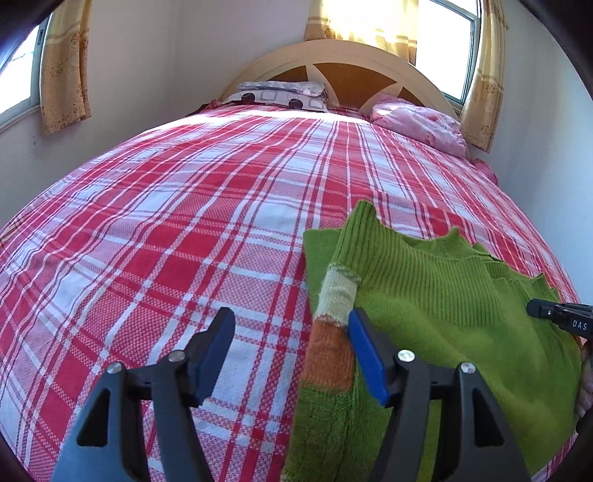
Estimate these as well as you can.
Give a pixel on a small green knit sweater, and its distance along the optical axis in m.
(445,297), 0.157 meters

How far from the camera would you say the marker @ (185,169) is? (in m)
can't see any marker

